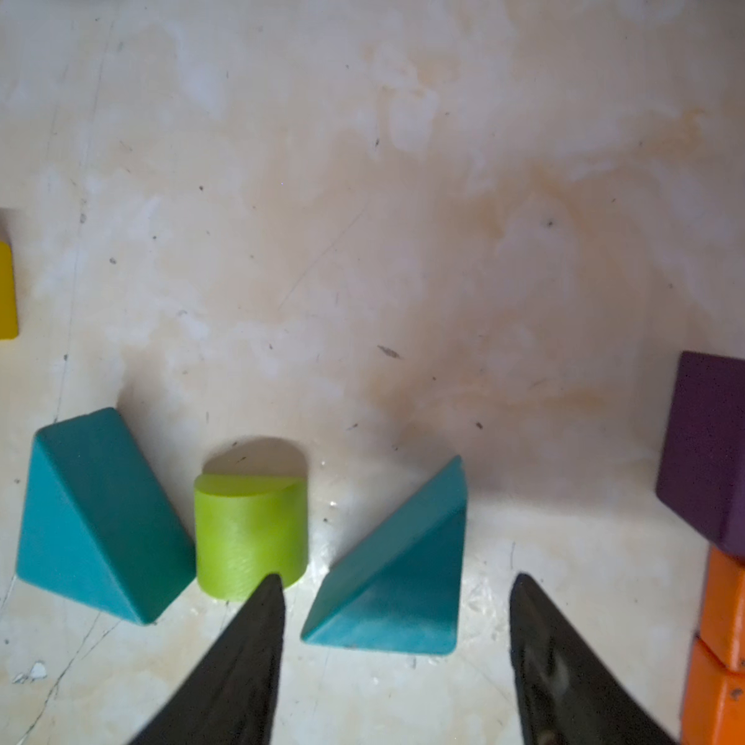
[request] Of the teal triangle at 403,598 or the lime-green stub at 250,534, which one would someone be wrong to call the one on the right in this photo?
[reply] the lime-green stub
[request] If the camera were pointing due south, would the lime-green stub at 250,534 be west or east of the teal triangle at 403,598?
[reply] east
